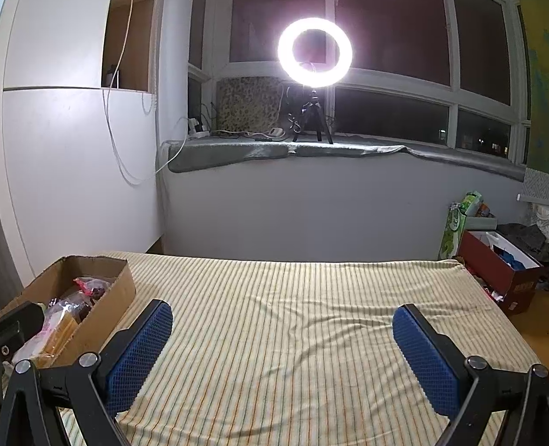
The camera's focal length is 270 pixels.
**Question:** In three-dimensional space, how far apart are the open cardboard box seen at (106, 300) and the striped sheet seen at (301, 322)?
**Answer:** about 26.6 centimetres

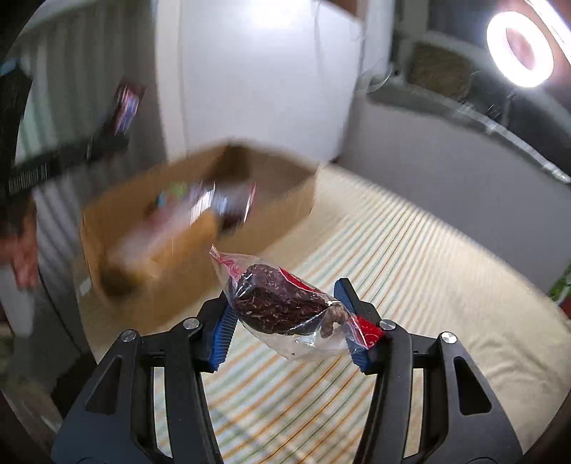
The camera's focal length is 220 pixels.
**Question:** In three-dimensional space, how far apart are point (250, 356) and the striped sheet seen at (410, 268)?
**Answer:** about 19.1 centimetres

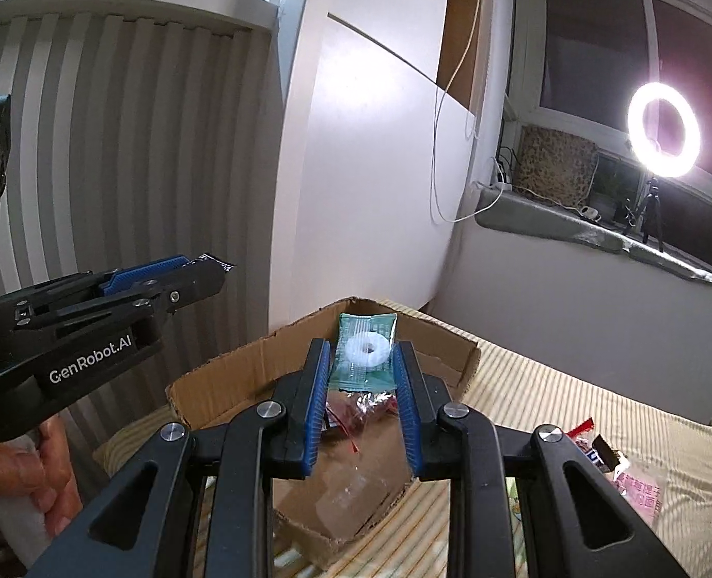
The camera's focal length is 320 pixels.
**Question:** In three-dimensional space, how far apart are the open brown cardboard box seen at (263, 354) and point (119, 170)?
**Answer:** about 24.7 centimetres

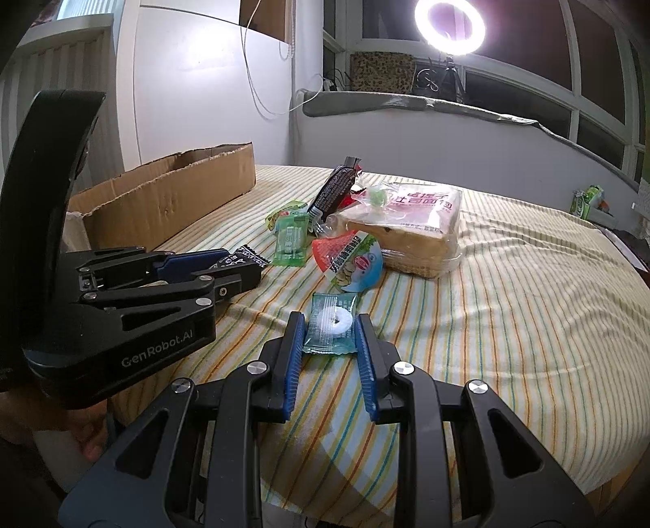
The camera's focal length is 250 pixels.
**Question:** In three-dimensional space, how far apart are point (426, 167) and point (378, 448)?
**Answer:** about 80.6 centimetres

